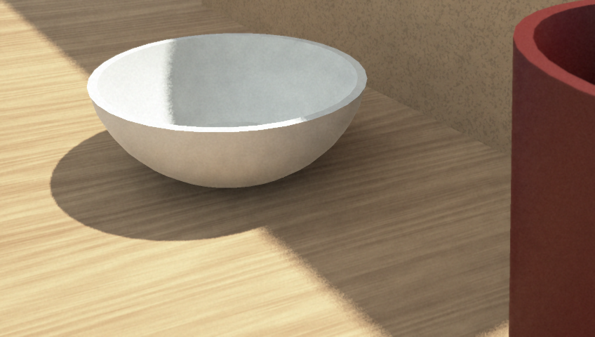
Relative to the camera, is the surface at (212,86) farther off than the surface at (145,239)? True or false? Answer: true
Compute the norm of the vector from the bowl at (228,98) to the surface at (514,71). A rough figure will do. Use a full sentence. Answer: The bowl at (228,98) and the surface at (514,71) are 17 cm apart.
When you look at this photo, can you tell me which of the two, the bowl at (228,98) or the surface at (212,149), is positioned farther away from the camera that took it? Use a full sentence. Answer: Between the bowl at (228,98) and the surface at (212,149), the greater distance from the camera belongs to the bowl at (228,98).
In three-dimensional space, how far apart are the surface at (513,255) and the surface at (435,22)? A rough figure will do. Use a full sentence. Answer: The real-world distance between the surface at (513,255) and the surface at (435,22) is approximately 16 cm.
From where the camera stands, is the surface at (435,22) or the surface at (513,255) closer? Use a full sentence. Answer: When the surface at (435,22) and the surface at (513,255) are compared by distance to the camera, the closer is the surface at (513,255).
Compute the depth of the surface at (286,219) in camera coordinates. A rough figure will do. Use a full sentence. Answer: Relative to the camera, the surface at (286,219) sits at a depth of 21 cm.
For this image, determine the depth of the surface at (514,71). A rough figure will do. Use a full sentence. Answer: Relative to the camera, the surface at (514,71) sits at a depth of 11 cm.
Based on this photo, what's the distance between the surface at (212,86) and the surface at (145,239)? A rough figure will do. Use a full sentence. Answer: The estimated distance from the surface at (145,239) to the surface at (212,86) is 9 cm.
